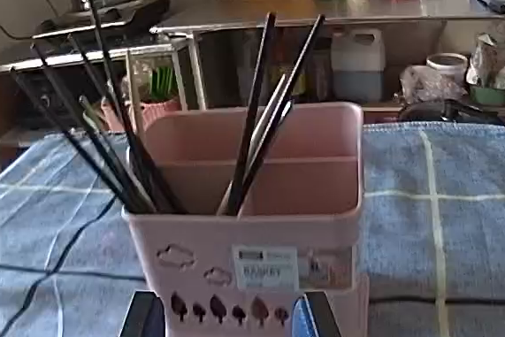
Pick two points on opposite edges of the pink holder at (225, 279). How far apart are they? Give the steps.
Actual size ≈ 14.0 cm
Opposite edges: (131, 235), (359, 227)
Size in pixels = √((359 - 131)² + (235 - 227)²) = 228 px
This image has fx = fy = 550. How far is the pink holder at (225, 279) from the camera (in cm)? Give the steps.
Depth = focal length × actual size / size in pixels = 550 × 14.0 / 228 = 33.8 cm
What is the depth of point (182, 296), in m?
0.359
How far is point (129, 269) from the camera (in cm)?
46.5
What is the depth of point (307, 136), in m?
0.379
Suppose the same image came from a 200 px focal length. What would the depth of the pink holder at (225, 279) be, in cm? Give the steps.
Depth = focal length × actual size / size in pixels = 200 × 14.0 / 228 = 12.3 cm
